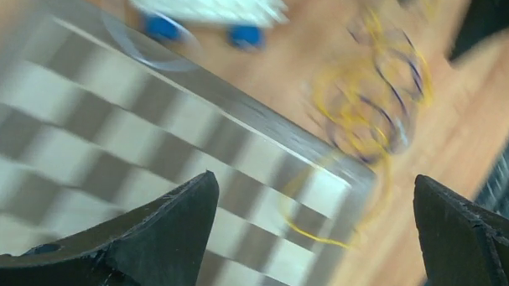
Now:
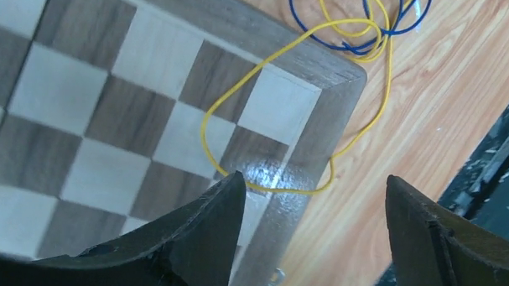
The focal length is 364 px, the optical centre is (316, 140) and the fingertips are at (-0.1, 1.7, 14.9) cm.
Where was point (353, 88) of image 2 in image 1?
[369, 183]
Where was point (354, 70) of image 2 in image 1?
[368, 172]
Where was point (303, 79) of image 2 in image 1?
[338, 176]
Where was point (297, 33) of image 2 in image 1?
[332, 148]
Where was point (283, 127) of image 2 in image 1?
[326, 205]
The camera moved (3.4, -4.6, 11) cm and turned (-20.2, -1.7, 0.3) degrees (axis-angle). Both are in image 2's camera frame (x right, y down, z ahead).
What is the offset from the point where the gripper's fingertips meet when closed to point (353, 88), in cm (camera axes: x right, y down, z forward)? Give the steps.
In image 1: (369, 183)
Lens distortion: small
Corrected for the turn = (369, 183) rotated by (20.2, 1.7, -0.3) degrees = (381, 52)
Parallax in y = 52 - 88 = -36 px
Pixels from centre = 52 - 140 = -88 px
Depth = (focal length * move down - pixels from centre * move ahead) / parallax = (364 * (-4.6) - (-88) * 11) / (-36) = (-1674.4 - (-968)) / (-36) = -706.4 / (-36) = 19.6 cm
Right of the camera = (x - centre x) * depth / focal length = (353 - 316) * 19.6 / 364 = 2.0 cm
Down from the camera = (y - centre y) * depth / focal length = (88 - 140) * 19.6 / 364 = -2.8 cm
From the fingertips = (right, down, depth) - fingertips = (2.0, -2.8, 19.6) - (-0.1, 1.7, 14.9) = (2.1, -4.5, 4.7) cm
Between the fingers? no
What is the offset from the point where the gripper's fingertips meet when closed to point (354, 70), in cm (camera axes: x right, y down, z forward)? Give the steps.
In image 1: (368, 172)
Lens distortion: small
Corrected for the turn = (368, 172) rotated by (20.2, 1.7, -0.3) degrees = (381, 41)
Parallax in y = 41 - 70 = -29 px
Pixels from centre = 41 - 140 = -99 px
Depth = (focal length * move down - pixels from centre * move ahead) / parallax = (364 * (-4.6) - (-99) * 11) / (-29) = (-1674.4 - (-1089)) / (-29) = -585.4 / (-29) = 20.2 cm
Right of the camera = (x - centre x) * depth / focal length = (354 - 316) * 20.2 / 364 = 2.1 cm
Down from the camera = (y - centre y) * depth / focal length = (70 - 140) * 20.2 / 364 = -3.9 cm
From the fingertips = (right, down, depth) - fingertips = (2.1, -3.9, 20.2) - (-0.1, 1.7, 14.9) = (2.2, -5.6, 5.3) cm
Between the fingers? no
